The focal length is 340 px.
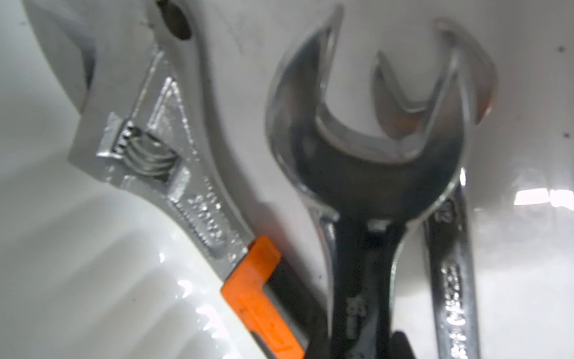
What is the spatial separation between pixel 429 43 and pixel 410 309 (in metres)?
0.071

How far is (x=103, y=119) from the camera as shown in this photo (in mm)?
92

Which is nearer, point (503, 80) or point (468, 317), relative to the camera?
point (503, 80)

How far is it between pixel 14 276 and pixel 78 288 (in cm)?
1.6

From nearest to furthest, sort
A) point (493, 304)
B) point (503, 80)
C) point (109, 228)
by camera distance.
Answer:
point (503, 80) → point (493, 304) → point (109, 228)

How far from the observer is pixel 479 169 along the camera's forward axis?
7.6 cm

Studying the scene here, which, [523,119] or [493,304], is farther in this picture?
[493,304]

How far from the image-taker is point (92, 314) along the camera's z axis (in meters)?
0.113

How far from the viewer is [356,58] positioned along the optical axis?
7.6 centimetres

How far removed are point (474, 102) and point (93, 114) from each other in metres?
0.091

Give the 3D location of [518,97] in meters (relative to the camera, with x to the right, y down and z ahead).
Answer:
(0.050, -0.016, 0.065)

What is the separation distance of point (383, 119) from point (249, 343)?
4.14 inches

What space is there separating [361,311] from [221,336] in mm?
95

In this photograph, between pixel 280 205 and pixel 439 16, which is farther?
pixel 280 205

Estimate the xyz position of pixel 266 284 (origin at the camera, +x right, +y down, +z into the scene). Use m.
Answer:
(-0.005, 0.028, 0.100)

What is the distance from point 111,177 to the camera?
9.7 centimetres

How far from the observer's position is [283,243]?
0.347 feet

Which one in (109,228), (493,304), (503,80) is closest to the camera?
(503,80)

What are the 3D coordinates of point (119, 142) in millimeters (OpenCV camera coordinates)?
(-42, -9, 95)

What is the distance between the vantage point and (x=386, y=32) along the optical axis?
0.233ft

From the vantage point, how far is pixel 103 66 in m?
0.086

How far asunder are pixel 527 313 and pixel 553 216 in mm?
30

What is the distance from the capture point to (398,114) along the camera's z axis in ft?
0.242
